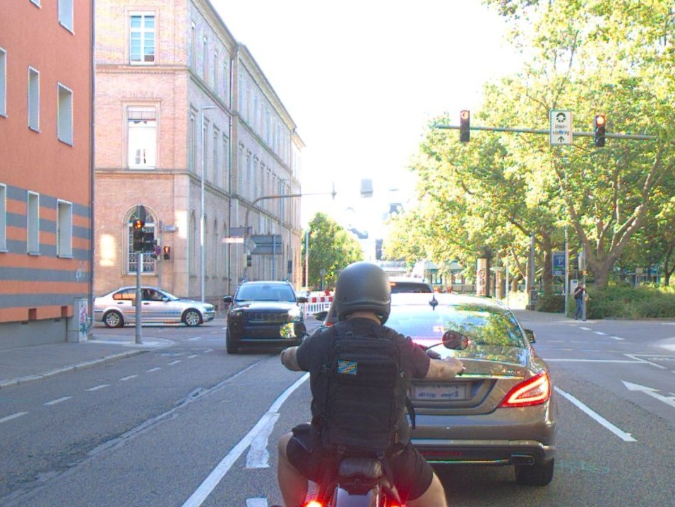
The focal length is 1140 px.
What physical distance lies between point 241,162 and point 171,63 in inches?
603

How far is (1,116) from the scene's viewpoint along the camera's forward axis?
2475 cm

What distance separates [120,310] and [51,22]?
47.0 feet

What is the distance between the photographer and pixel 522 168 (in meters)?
60.4

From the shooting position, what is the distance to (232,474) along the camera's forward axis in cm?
941

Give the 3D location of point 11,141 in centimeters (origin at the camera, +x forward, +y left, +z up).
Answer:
(2536, 704, 231)

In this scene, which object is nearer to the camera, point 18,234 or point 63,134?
point 18,234

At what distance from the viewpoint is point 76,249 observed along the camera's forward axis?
99.6 ft

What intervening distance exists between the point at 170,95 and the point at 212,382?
1253 inches

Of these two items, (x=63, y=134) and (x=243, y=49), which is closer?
(x=63, y=134)

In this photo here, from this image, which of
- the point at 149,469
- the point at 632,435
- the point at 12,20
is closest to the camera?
the point at 149,469

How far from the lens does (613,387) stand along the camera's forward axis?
17.6m

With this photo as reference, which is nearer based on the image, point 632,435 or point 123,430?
point 632,435

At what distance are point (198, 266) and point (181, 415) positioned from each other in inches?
1493

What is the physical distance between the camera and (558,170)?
54.7 metres

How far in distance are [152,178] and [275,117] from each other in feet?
105

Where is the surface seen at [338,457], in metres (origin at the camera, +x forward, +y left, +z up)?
(4.93, -0.01, -0.84)

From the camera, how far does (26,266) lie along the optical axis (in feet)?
86.2

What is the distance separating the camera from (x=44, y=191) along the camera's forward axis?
2768 centimetres

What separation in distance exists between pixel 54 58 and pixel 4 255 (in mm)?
5881

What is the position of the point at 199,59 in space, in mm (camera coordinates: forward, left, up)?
(51874, 6146, 8250)

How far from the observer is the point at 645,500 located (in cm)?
817

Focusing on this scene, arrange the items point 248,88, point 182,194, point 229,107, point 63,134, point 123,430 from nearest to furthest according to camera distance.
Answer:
point 123,430
point 63,134
point 182,194
point 229,107
point 248,88
